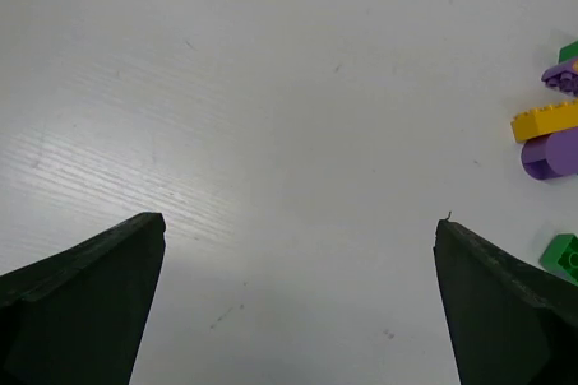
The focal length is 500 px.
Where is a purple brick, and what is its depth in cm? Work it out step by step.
Pixel: (576, 149)
Endpoints: (558, 131), (569, 173)
Span in pixels = sqrt((569 - 558)^2 + (173 - 131)^2) = 43 px
Actual span: about 3.6 cm
Distance from the camera = focal length * actual span / span in pixels = 500 * 3.6 / 43 = 41.9 cm
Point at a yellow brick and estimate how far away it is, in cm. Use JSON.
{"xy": [544, 120], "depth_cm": 41.2}
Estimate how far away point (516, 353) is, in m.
0.089
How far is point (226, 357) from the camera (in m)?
0.350
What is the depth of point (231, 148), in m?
0.371
